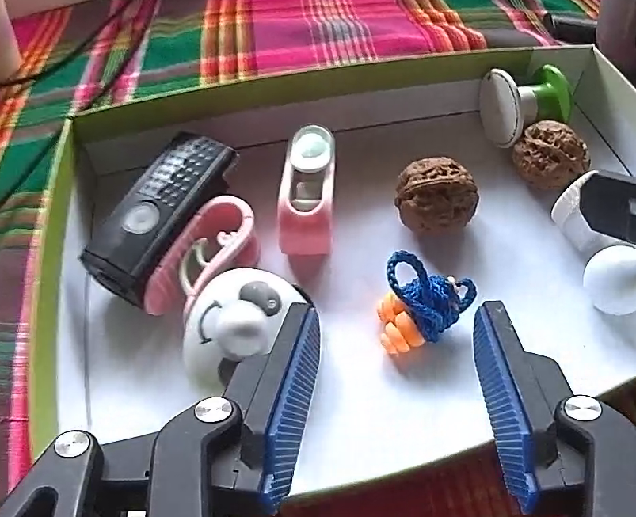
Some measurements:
Estimate depth: the spot at pixel (314, 296).
Answer:
approximately 0.165 m
Estimate depth: the spot at pixel (538, 315).
Answer:
approximately 0.157 m
Estimate depth: the spot at pixel (471, 252).
Answer:
approximately 0.172 m
Estimate depth: the spot at pixel (65, 290).
Answer:
approximately 0.149 m
Estimate depth: the spot at pixel (48, 81).
Answer:
approximately 0.247 m
Estimate depth: the spot at pixel (245, 135).
Answer:
approximately 0.196 m
Let me check the distance from the spot at pixel (314, 296) to the spot at pixel (245, 135).
Answer:
approximately 0.076 m
depth of the spot at pixel (124, 64)
Answer:
approximately 0.249 m
